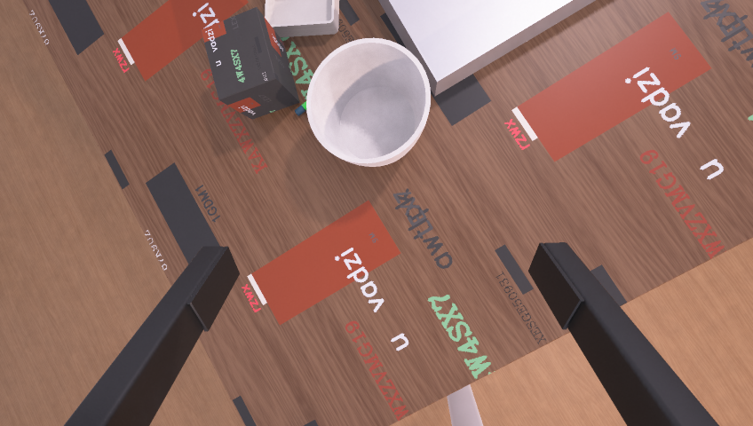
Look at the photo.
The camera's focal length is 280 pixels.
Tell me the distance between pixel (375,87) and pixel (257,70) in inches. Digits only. 5.3
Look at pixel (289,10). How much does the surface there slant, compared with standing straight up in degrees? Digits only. 90
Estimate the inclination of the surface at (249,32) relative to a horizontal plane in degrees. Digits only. 0
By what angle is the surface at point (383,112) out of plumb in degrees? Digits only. 90
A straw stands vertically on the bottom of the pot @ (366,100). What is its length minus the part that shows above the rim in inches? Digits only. 2.8
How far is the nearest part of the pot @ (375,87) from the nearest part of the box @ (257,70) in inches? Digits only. 1.8
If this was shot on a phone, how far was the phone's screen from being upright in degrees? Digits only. 82
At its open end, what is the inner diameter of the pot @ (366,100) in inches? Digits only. 4.5
